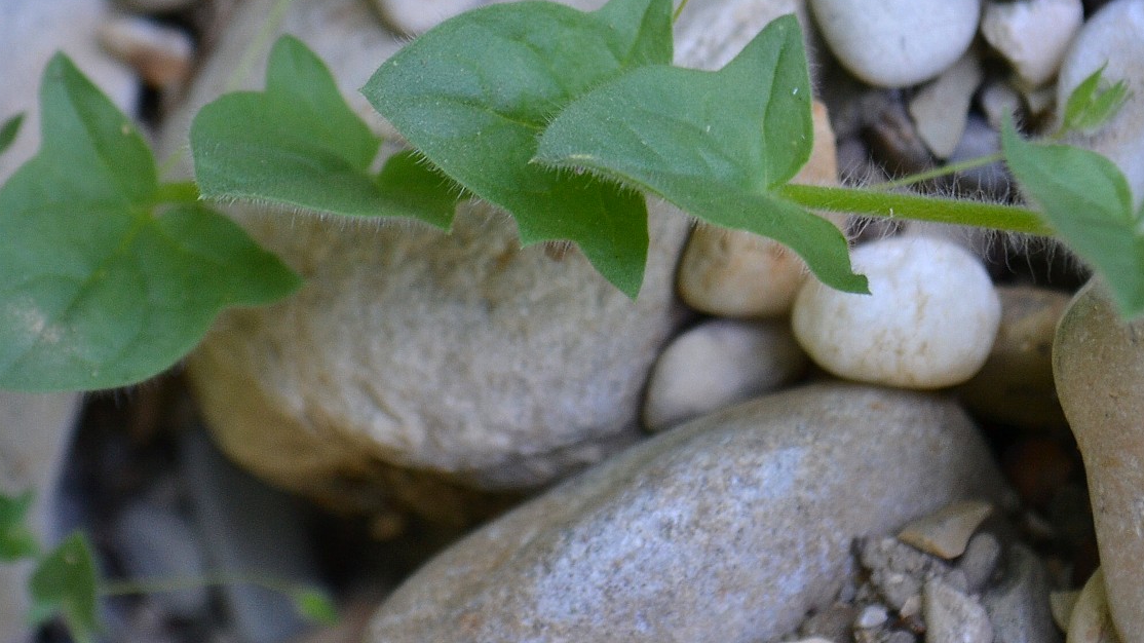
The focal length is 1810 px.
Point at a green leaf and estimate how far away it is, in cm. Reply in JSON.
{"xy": [103, 256], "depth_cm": 13.2}
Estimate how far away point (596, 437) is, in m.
0.142
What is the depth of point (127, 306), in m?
0.131
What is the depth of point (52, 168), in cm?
13.4
